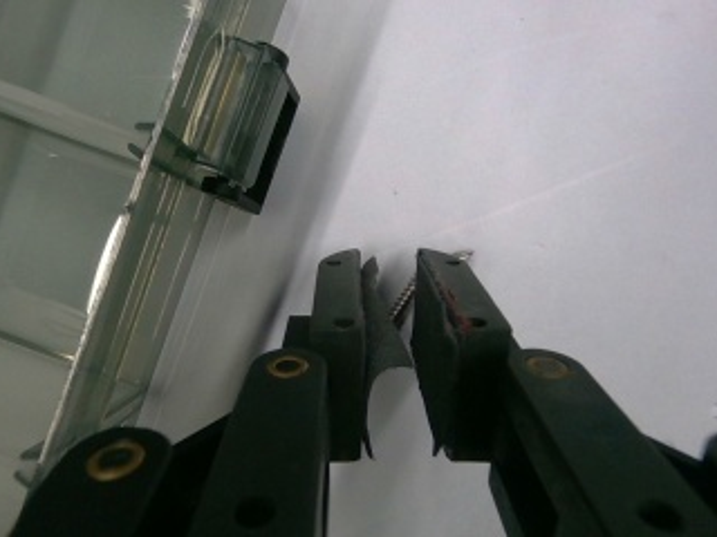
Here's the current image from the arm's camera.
The direct distance between the screw seen at column 404, row 298 and the point at column 480, row 312 works out to 2.7 cm.
Behind the point at column 480, row 312, at a greater camera distance, sits the point at column 216, row 363, by 3.5 cm.
The distance of the point at column 680, row 325 from the point at column 216, row 363 is about 10.7 cm.
A straight line from the point at column 478, row 283 to the point at column 25, row 345 would be 9.8 cm long.
Depth-wise, of the point at column 478, row 283 and the point at column 680, row 325, the nearer is the point at column 478, row 283.
The distance between the lens and the screw seen at column 404, row 298 is 9.9 cm.
Looking through the camera, the point at column 25, row 345 is about 10.5 cm away.
The depth at the point at column 655, row 202 is 11.4 cm.
